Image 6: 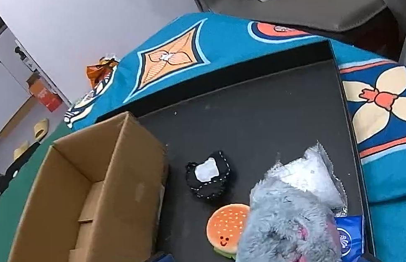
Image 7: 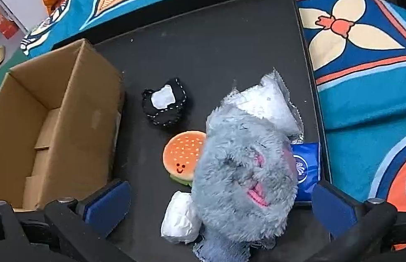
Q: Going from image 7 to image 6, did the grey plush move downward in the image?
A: yes
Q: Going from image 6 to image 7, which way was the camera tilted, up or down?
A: down
